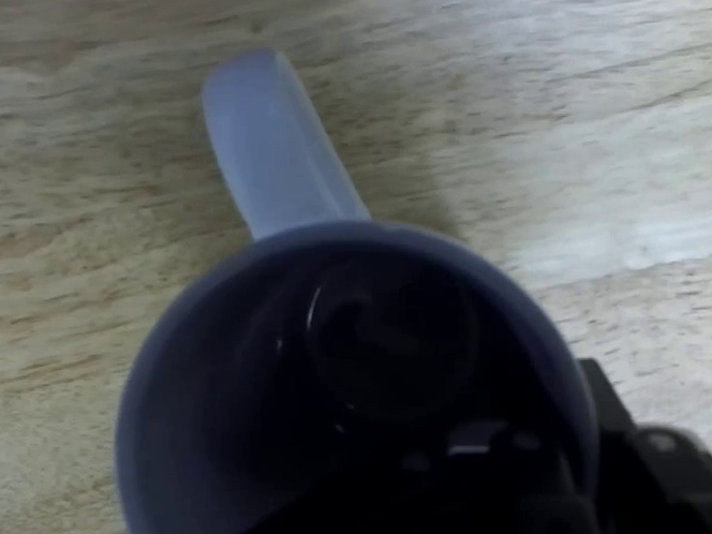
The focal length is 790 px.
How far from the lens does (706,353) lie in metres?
0.26

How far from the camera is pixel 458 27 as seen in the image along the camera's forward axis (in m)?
0.25

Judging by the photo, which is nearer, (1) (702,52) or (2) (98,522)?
(1) (702,52)

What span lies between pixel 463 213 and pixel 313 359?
0.07 meters

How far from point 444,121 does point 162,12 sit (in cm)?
9.4

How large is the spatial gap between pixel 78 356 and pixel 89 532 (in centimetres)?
6.4

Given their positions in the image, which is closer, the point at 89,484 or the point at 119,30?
the point at 119,30

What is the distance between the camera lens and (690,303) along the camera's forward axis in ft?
0.84

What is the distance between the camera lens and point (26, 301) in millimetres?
270

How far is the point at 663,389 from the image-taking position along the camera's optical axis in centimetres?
26.1

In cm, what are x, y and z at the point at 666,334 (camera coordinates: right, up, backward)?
(10.5, -2.3, -25.8)

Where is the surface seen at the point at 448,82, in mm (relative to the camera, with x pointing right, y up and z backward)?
(30, 58, -252)

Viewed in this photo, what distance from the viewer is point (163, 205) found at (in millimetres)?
263

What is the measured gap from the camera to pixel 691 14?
0.804 ft

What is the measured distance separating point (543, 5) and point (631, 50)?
0.03 metres

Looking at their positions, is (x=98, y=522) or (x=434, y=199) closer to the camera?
(x=434, y=199)

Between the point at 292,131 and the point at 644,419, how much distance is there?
16.2 cm

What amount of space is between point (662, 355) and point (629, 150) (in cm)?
7.0

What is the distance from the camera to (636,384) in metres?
0.26

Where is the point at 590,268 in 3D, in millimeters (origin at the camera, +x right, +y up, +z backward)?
(78, -1, -257)

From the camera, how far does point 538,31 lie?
249 mm
